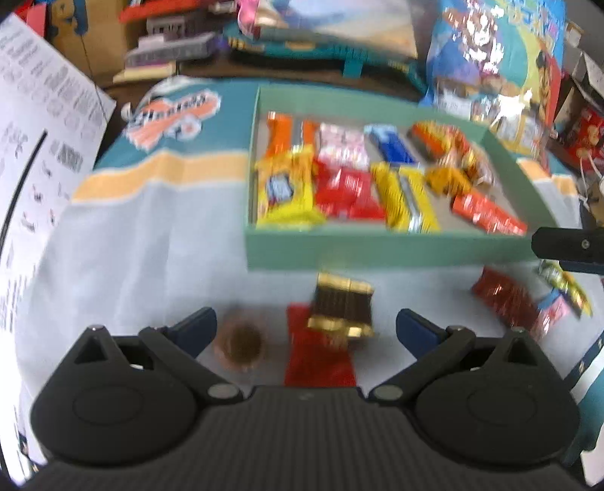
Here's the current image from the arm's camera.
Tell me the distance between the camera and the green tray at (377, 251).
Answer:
I'd say 217 millimeters.
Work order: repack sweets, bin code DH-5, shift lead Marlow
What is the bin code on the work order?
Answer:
DH-5
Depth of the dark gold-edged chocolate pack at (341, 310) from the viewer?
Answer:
Depth: 204 millimeters.
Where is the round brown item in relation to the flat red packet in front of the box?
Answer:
The round brown item is next to the flat red packet, on its left.
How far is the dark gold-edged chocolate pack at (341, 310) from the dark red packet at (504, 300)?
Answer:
Best guess: 172 millimeters.
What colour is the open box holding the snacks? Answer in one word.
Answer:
Green
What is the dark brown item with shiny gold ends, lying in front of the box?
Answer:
a wrapped candy or chocolate
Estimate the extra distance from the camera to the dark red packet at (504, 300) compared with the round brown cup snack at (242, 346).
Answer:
It's 33 millimeters farther away.
